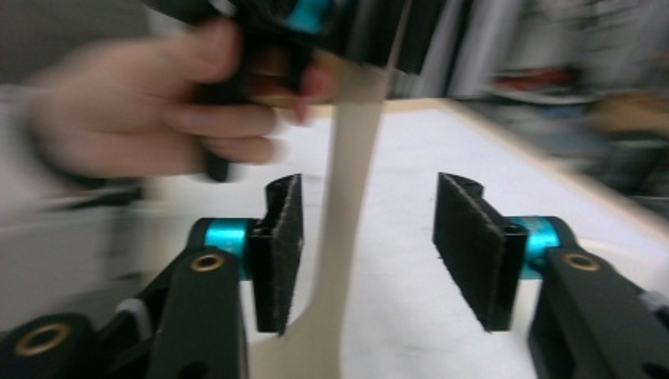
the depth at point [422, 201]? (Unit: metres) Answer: 0.411 metres.
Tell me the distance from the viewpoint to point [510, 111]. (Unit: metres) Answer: Maybe 2.640 metres.
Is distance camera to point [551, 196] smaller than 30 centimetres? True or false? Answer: False.
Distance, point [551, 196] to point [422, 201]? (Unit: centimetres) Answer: Approximately 18.1 centimetres.
